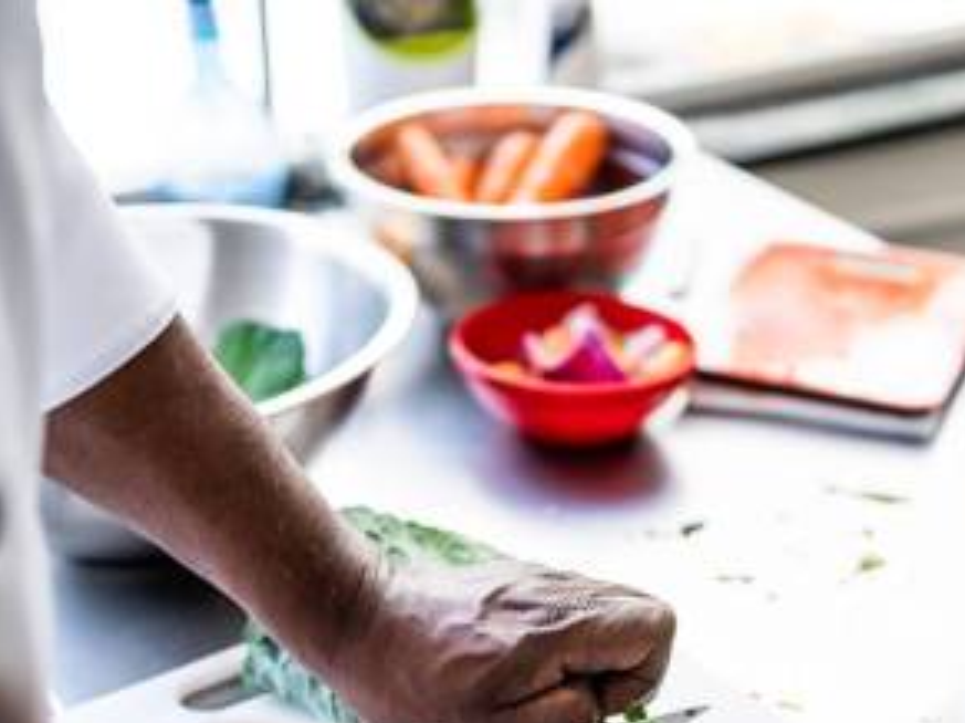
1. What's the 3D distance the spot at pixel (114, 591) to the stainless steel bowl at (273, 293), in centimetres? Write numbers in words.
Twenty-seven centimetres
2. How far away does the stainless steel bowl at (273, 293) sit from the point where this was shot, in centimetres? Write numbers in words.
One hundred fifty-seven centimetres
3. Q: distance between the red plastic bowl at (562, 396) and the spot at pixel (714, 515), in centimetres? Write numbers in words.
Twelve centimetres
